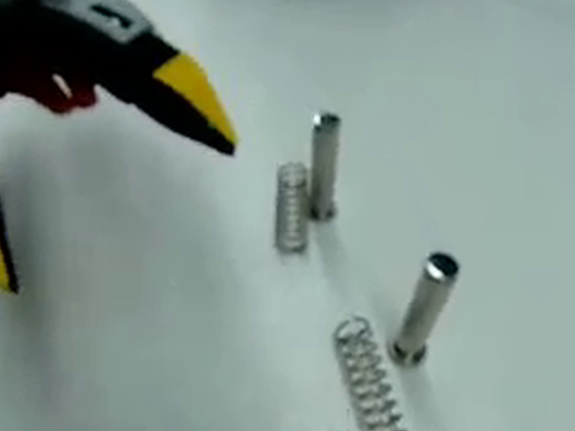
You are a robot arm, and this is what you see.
In camera coordinates, pixel (34,164) has a depth of 11 inches.
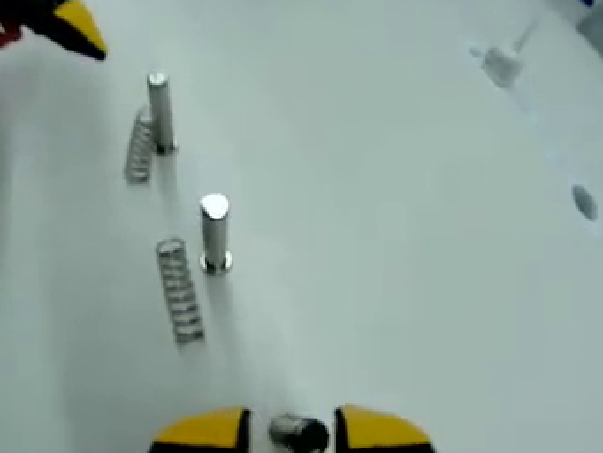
In camera coordinates, pixel (483,395) has a depth of 7 inches.
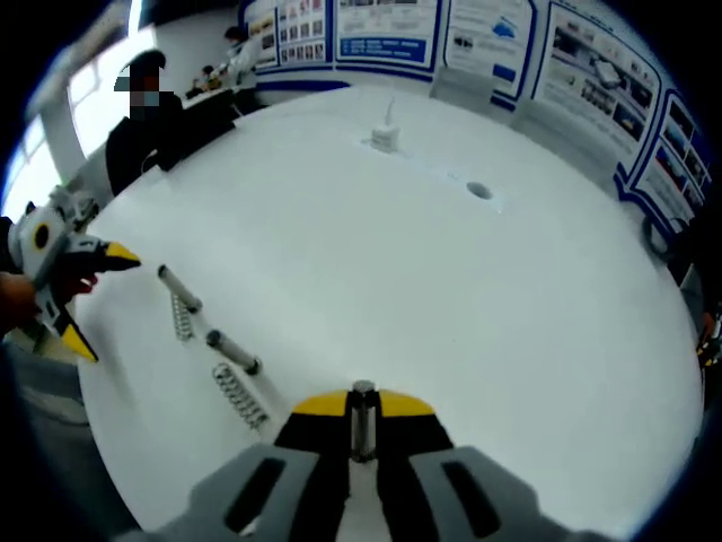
In camera coordinates, pixel (540,206) has a depth of 12 inches.
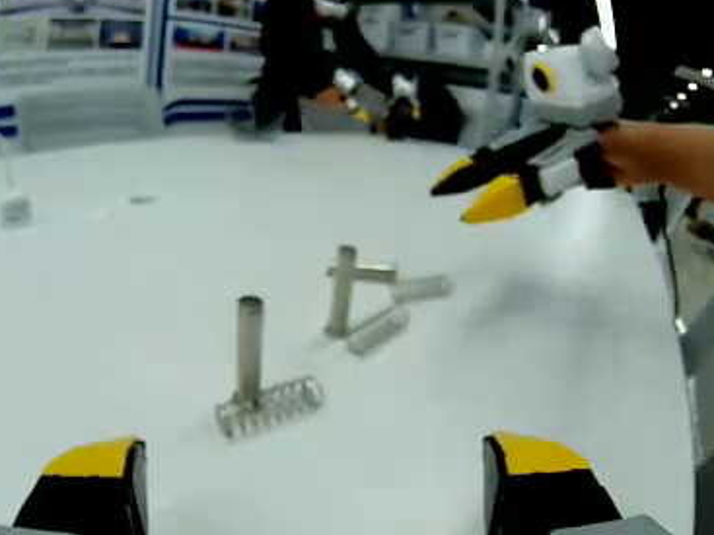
In camera coordinates, pixel (518,230) has a depth of 23 inches.
